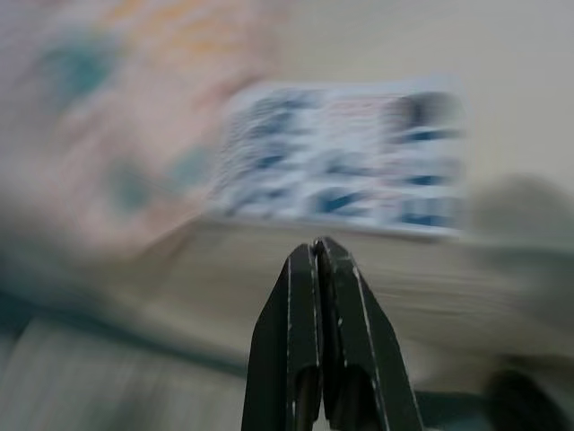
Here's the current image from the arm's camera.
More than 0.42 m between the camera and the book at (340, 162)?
no

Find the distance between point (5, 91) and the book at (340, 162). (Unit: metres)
0.261

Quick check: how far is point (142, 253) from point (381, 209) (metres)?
0.187

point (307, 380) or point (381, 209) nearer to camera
point (307, 380)

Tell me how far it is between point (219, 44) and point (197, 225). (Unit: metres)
0.186

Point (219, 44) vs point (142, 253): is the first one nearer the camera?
no

